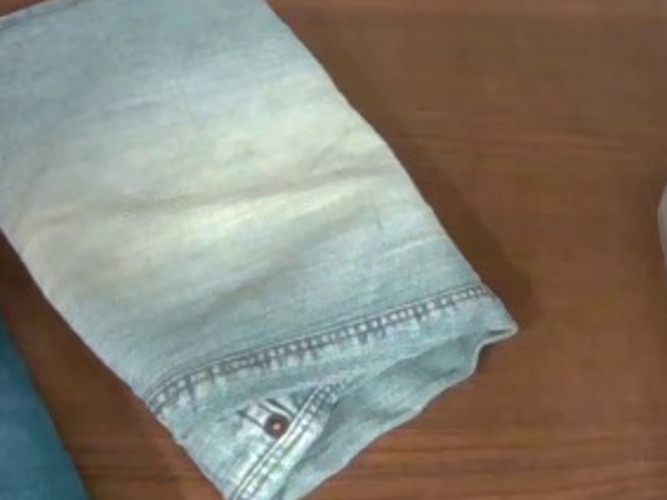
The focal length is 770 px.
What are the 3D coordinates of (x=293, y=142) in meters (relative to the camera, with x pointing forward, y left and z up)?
(0.370, 0.018, 0.050)

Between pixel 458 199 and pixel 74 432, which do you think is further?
pixel 458 199

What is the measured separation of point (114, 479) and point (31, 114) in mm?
164

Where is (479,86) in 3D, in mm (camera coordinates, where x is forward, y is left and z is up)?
(420, -81, 89)

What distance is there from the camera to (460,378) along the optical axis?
344 millimetres

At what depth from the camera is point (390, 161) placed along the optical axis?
37.1 cm

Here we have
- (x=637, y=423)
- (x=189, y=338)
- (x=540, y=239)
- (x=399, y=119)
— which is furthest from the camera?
(x=399, y=119)

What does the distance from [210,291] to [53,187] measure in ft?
0.276

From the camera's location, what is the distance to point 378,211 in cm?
35.0

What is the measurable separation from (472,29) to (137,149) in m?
0.202

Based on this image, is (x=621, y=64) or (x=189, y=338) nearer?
(x=189, y=338)

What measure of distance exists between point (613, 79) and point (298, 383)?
0.254 m

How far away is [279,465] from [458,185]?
17.0 cm

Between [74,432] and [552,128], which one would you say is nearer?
[74,432]

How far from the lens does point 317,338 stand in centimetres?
30.6

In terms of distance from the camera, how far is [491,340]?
335 mm

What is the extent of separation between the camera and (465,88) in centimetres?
42.0

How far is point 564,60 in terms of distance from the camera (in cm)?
42.5

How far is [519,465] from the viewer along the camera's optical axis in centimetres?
32.9

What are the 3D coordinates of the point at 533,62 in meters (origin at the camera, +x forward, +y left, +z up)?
(0.426, -0.112, 0.104)

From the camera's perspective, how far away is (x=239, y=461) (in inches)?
12.33

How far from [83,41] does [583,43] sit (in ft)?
0.859

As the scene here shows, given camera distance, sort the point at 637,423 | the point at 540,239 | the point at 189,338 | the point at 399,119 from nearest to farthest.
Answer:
1. the point at 189,338
2. the point at 637,423
3. the point at 540,239
4. the point at 399,119
